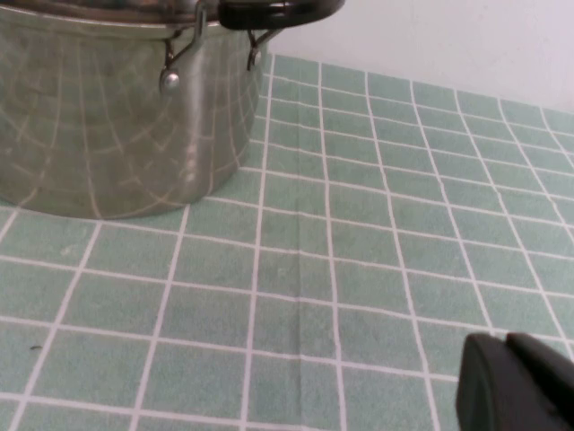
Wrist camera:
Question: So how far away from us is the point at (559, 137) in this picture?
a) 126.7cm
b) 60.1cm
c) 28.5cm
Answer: b

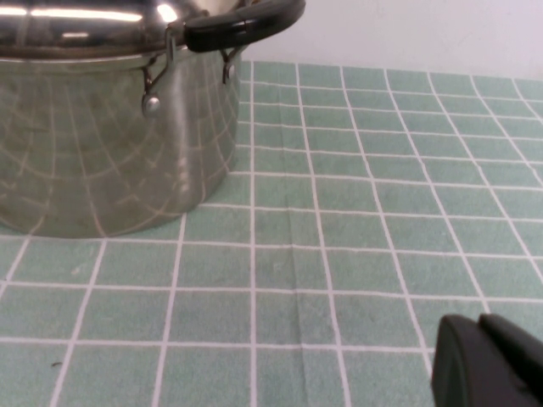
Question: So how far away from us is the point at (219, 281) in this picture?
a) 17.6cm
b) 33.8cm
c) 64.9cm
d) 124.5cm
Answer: b

